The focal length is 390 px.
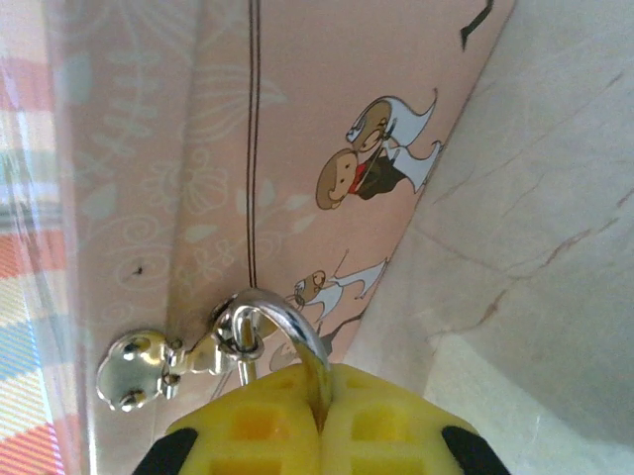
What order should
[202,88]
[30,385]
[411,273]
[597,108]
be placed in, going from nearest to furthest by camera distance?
[202,88], [597,108], [411,273], [30,385]

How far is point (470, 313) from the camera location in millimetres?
102

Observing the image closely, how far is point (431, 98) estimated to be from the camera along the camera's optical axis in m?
0.08

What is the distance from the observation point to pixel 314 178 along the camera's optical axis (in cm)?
7.7

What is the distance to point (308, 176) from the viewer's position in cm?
7.6

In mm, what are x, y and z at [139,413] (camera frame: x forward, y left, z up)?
(85, 38, -38)

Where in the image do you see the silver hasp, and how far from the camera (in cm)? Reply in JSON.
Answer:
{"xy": [149, 366], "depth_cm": 7.5}

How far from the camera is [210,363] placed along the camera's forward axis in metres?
0.09

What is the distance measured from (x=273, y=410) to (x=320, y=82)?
0.06 meters

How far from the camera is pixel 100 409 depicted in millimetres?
77

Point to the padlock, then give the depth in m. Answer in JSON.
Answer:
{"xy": [285, 319], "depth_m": 0.072}

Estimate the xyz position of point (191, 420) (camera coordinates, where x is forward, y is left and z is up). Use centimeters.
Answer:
(6.7, 2.1, -3.1)

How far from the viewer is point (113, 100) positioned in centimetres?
4.7

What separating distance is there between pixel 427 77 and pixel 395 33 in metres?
0.01

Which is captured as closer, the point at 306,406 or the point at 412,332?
the point at 306,406

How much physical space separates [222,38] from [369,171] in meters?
0.04

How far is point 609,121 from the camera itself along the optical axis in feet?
0.24

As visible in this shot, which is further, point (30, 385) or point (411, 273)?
point (30, 385)
